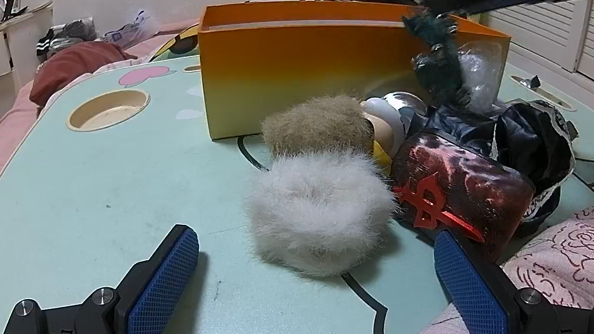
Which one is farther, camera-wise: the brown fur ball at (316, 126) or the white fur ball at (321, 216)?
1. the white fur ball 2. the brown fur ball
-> 2.
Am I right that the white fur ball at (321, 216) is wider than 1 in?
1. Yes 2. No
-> 1.
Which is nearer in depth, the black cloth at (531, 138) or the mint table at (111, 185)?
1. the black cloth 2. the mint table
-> 1.
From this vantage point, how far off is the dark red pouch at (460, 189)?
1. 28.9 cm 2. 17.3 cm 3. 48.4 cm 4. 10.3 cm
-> 4.
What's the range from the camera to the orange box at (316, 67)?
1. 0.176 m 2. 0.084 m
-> 1.
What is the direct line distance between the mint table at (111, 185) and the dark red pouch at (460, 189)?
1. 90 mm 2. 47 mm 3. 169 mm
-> 3.
